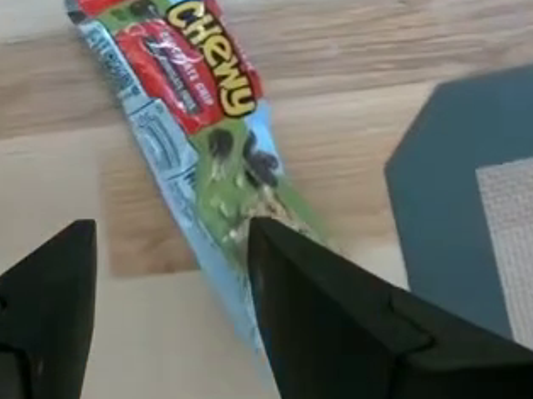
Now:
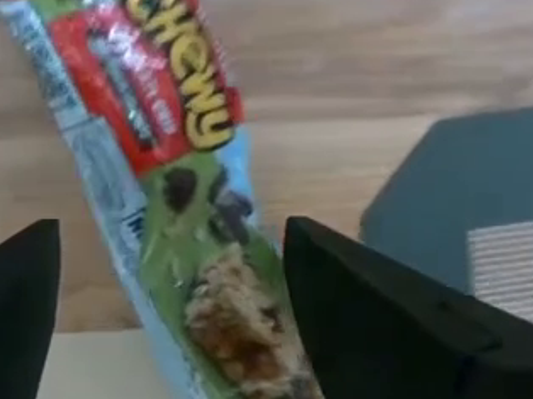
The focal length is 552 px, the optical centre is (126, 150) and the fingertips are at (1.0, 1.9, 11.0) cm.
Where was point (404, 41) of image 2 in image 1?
[402, 27]
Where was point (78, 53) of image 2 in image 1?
[138, 55]
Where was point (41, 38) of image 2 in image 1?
[111, 46]
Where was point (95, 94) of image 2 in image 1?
[152, 82]
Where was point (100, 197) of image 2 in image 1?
[160, 161]
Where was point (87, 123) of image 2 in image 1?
[148, 105]
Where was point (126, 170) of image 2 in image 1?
[179, 135]
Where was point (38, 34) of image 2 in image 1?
[108, 44]
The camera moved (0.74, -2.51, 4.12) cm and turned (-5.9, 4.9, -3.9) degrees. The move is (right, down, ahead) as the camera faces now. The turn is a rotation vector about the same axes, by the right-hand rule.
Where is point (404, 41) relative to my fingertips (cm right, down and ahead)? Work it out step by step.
Match in image 1: (402, 27)
Lens distortion: small
Without the rotation = (402, 27) rotated by (5.9, -4.9, 3.9) degrees = (361, -11)
Disparity in y = -11 - 41 = -52 px
Pixels from centre = -11 - 150 = -161 px
Depth = (focal length · move down - pixels from centre · move ahead) / disparity = (552 · (-2.51) - (-161) · 4.12) / (-52) = (-1385.52 - (-663.32)) / (-52) = -722.2 / (-52) = 13.9 cm
Right of the camera = (x - centre x) · depth / focal length = (404 - 126) · 13.9 / 552 = 7.0 cm
Down from the camera = (y - centre y) · depth / focal length = (41 - 150) · 13.9 / 552 = -2.7 cm
From the fingertips = (right, down, depth) - fingertips = (7.0, -2.7, 13.9) - (1.0, 1.9, 11.0) = (6.0, -4.6, 2.9) cm
Is that point where the fingertips would close? no
